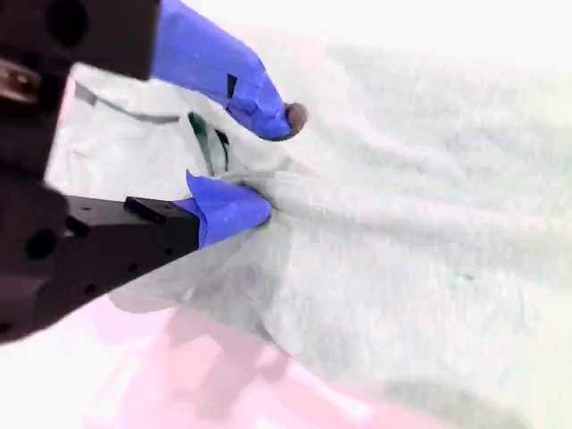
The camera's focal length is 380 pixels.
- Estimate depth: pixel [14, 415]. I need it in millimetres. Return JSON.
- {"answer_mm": 216}
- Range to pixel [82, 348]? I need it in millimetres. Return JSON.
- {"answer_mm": 211}
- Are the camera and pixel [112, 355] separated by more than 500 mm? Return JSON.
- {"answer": false}
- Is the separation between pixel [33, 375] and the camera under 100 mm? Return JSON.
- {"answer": false}
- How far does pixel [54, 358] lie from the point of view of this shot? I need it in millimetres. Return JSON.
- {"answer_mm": 218}
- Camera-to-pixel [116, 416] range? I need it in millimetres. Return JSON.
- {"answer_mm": 188}
